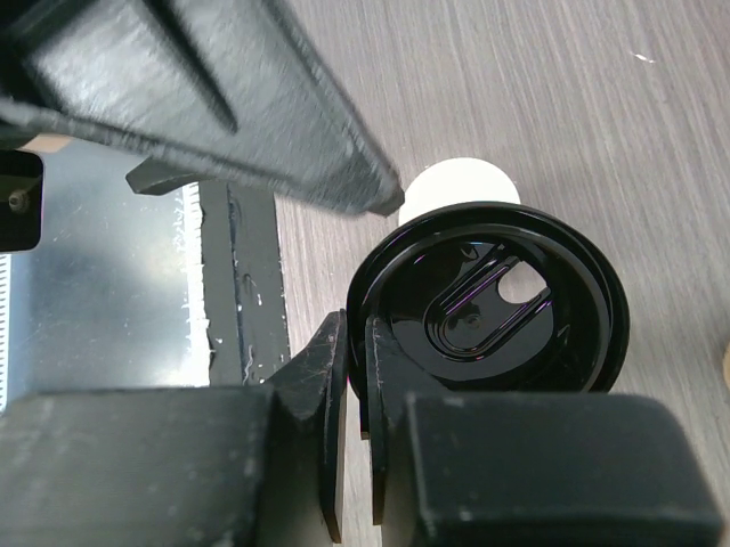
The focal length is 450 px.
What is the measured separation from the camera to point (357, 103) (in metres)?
0.479

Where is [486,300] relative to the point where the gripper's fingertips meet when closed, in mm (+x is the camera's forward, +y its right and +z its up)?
(5, 44, 9)

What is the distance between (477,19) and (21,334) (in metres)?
0.714

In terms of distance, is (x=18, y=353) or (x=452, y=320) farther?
(x=18, y=353)

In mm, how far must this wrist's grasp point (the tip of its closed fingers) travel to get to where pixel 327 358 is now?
47

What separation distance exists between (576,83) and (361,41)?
232 millimetres

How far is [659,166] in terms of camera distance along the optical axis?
365 millimetres

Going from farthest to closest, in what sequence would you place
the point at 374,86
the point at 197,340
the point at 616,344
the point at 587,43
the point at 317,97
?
the point at 197,340 → the point at 374,86 → the point at 587,43 → the point at 616,344 → the point at 317,97

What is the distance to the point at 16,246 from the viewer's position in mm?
180

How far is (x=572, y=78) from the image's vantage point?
401 millimetres

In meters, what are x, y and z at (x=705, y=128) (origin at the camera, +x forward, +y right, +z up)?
(0.357, 0.273, 0.117)

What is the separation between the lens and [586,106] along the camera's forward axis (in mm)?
393

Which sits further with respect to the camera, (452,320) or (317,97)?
(452,320)

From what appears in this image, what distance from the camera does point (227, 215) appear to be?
1.707ft

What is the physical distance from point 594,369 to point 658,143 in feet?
1.034

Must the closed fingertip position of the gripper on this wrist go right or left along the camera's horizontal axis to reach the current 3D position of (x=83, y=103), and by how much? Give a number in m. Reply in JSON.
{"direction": "left", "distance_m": 0.057}

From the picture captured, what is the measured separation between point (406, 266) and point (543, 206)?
0.966ft

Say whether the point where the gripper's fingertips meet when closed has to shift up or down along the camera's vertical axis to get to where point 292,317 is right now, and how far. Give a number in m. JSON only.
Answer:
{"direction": "down", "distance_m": 0.029}

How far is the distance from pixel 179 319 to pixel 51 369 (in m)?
0.225

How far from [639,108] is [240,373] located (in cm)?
45.7

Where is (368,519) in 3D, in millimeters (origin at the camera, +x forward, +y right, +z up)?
(411, 2, -228)

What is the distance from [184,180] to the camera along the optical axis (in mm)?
198

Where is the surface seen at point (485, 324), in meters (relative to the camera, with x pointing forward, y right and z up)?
(0.157, 0.042, -0.018)

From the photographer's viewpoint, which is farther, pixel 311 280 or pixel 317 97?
pixel 311 280

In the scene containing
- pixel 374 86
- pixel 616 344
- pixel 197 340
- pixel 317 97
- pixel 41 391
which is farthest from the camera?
pixel 41 391

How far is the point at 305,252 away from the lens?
1.564 ft

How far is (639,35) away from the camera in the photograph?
38.5cm
